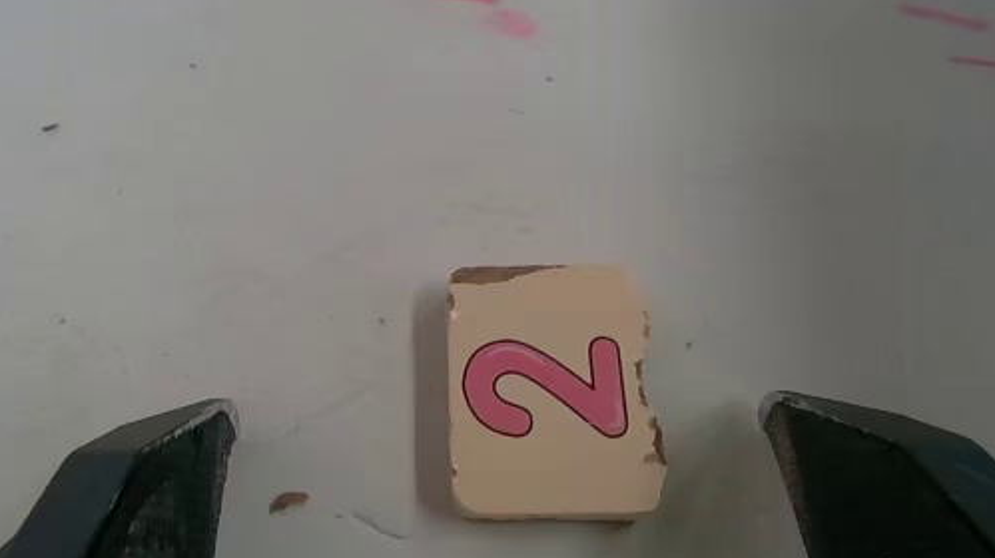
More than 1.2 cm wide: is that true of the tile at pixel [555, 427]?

Yes

